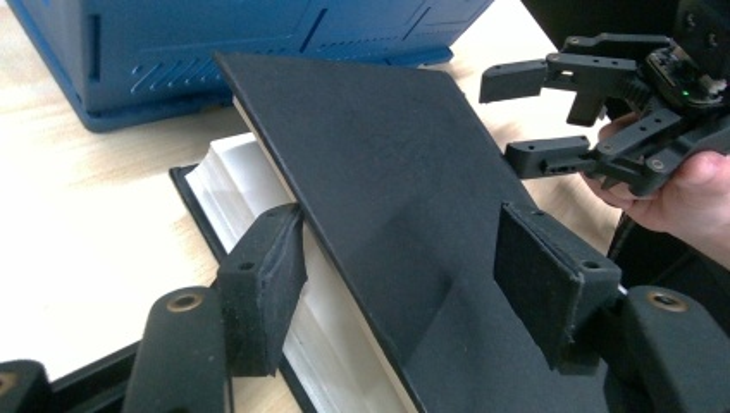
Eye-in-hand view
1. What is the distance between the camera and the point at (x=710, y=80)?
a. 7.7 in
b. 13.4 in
a.
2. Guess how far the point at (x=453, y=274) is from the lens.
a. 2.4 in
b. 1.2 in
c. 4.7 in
c.
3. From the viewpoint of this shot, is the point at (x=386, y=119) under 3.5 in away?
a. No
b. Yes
a.
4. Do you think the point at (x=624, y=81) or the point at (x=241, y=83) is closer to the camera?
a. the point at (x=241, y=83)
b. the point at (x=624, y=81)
a.
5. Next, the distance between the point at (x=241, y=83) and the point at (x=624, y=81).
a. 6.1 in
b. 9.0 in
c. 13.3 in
b.
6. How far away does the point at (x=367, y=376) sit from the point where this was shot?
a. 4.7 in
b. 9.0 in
a.
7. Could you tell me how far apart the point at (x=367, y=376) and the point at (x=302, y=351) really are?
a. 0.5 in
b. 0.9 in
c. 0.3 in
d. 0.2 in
b.
